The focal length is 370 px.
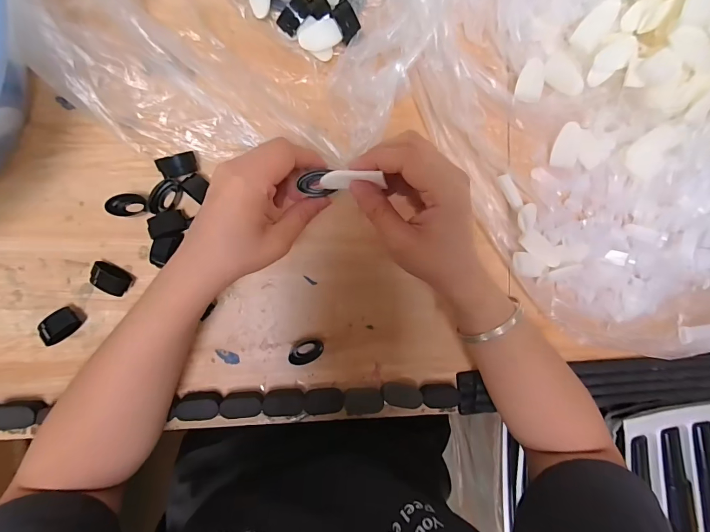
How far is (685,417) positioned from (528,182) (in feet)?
1.126

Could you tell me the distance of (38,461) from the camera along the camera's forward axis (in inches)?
10.59

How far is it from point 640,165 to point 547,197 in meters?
0.097

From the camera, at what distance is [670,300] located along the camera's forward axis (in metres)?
0.380

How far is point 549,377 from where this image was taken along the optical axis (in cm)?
31.2

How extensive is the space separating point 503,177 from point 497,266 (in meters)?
0.089

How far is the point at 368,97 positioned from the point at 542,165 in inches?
7.47

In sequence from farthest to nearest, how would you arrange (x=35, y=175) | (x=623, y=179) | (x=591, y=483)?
(x=623, y=179)
(x=35, y=175)
(x=591, y=483)

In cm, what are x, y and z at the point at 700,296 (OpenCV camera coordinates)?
(35.5, 3.1, 37.8)

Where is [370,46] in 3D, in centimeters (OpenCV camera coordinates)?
(1.3, -18.3, 30.8)

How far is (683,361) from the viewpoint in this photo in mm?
387

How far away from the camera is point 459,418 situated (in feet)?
2.885

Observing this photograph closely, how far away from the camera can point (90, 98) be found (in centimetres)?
28.9

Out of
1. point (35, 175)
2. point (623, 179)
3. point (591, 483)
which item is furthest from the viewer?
point (623, 179)

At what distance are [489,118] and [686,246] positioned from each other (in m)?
0.253

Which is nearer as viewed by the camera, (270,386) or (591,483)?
(591,483)

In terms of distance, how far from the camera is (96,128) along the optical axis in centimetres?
33.2

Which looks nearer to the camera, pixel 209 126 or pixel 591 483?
pixel 591 483

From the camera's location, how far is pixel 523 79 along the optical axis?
1.163 feet

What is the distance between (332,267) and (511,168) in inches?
8.15

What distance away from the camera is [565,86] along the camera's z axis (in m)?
0.350

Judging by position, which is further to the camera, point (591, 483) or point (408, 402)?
point (408, 402)

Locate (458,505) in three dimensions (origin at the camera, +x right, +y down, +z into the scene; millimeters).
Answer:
(243, 563, 865)
